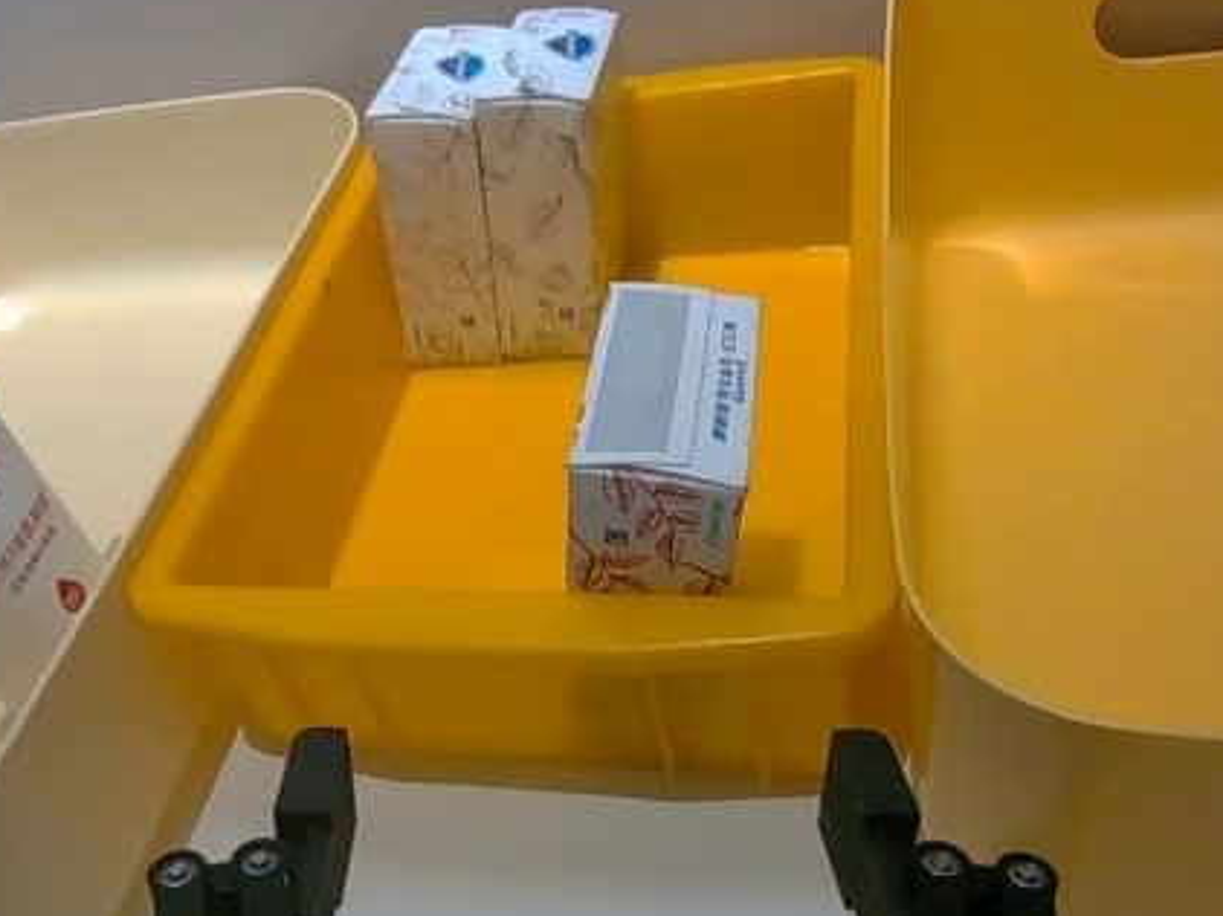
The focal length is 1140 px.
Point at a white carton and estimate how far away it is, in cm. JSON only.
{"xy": [662, 453], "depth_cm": 22.0}
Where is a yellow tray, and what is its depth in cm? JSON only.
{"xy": [352, 566], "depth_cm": 36.3}
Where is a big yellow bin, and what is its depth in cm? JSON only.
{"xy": [1169, 68], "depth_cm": 35.6}
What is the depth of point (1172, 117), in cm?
36.7
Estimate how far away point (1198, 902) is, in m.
0.183
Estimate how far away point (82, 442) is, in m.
0.445
